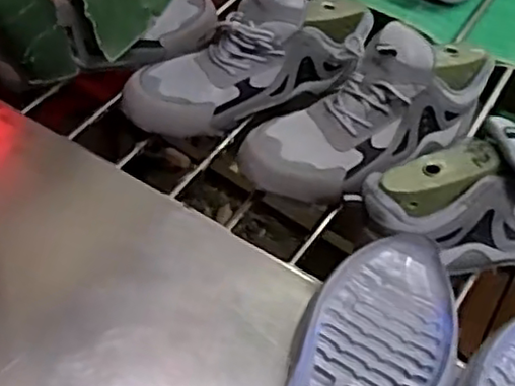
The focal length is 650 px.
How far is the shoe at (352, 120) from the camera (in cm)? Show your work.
Edge pixels: (280, 197), (470, 48)
Real span across the view ≈ 23.8 cm
Span in pixels = √((470 - 280)² + (197 - 48)²) = 241 px
Depth = focal length · real span / span in pixels = 650 · 23.8 / 241 = 64.2 cm
